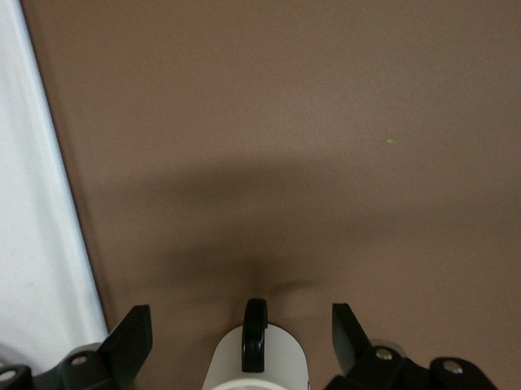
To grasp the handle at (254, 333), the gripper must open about 0.017 m.
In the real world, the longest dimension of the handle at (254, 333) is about 0.058 m.
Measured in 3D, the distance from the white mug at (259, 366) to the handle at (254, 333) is 0.023 m.
